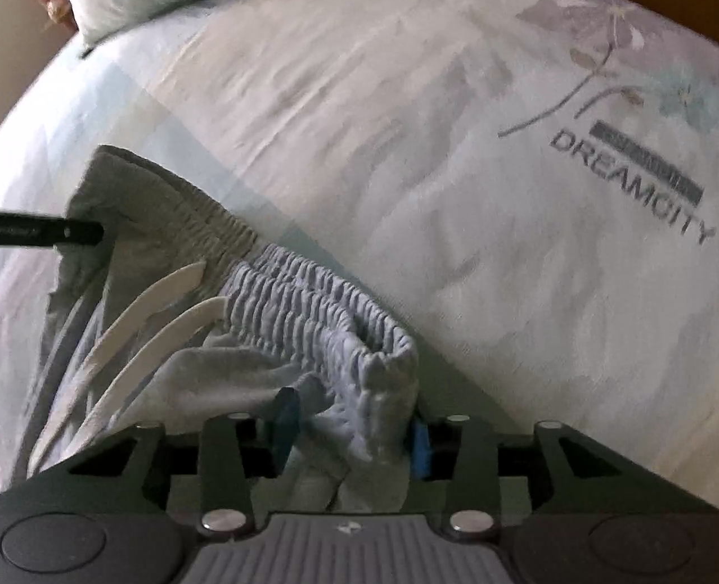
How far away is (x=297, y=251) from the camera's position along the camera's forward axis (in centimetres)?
24.2

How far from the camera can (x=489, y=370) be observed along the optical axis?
0.592 ft

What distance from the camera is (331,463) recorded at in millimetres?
154

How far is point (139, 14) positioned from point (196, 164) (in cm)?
50.5

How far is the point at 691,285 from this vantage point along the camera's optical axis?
153mm

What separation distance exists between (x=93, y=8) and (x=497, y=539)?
3.058 ft

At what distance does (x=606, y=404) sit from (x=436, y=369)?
0.081m

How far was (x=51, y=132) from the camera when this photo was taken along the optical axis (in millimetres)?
547

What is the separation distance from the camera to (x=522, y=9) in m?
0.256

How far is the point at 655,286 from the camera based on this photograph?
0.529 feet

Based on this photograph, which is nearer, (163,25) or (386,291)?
(386,291)

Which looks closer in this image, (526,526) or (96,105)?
(526,526)

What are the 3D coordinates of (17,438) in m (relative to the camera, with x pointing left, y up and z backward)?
(0.345, -0.146, -0.297)

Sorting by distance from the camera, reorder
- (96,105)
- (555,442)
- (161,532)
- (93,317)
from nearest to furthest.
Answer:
(161,532), (555,442), (93,317), (96,105)

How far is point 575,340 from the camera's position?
0.169m

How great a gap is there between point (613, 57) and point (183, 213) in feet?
0.962

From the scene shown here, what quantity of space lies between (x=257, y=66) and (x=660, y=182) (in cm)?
34.0

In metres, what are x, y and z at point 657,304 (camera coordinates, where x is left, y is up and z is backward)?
(-0.138, -0.005, -0.158)

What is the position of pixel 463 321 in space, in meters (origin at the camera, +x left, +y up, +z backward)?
(-0.049, -0.014, -0.192)

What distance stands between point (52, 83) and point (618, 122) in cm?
117.2

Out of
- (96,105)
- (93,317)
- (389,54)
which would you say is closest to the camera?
(93,317)

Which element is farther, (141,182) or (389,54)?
(389,54)

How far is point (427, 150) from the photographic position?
23.5cm
